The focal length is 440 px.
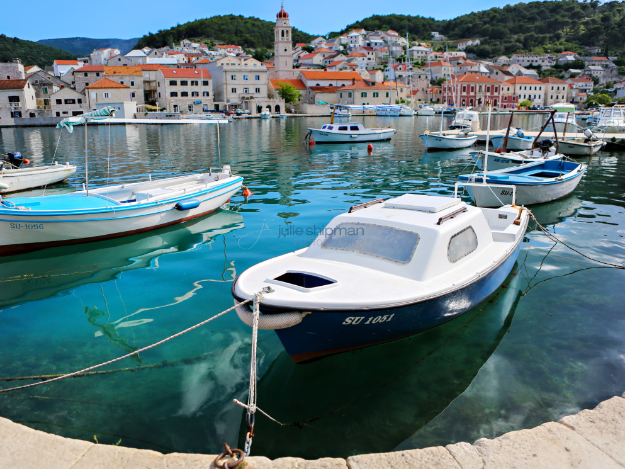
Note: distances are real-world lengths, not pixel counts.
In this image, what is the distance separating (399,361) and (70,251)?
10197mm

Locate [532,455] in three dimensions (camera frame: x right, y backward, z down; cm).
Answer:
(216, -440, 216)

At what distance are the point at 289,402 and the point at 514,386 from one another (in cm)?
335

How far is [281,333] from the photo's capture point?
6.26 m

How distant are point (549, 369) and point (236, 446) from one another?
4.99 meters

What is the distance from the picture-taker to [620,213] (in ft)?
56.3

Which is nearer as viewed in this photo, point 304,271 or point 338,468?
point 338,468

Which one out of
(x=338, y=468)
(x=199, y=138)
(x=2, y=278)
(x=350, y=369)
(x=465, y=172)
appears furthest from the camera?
(x=199, y=138)

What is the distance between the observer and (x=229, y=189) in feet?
55.7

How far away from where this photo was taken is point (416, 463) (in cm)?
424

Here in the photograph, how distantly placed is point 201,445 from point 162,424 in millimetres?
678

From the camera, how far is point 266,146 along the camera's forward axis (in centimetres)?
4099

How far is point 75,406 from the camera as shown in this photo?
6032 mm

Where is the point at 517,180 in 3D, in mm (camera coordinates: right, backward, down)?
(7597, -16661, -2013)

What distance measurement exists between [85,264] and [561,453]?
37.3ft

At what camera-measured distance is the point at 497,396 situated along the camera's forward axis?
6.43 metres

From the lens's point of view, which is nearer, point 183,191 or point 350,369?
point 350,369

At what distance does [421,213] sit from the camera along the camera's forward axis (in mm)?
8299

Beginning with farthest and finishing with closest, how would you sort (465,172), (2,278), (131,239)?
1. (465,172)
2. (131,239)
3. (2,278)

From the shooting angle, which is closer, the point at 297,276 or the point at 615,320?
the point at 297,276

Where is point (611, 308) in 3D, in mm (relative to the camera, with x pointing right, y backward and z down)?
(6118, -9229, 1521)

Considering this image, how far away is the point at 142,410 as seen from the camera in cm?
596

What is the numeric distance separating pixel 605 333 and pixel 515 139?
2792 cm
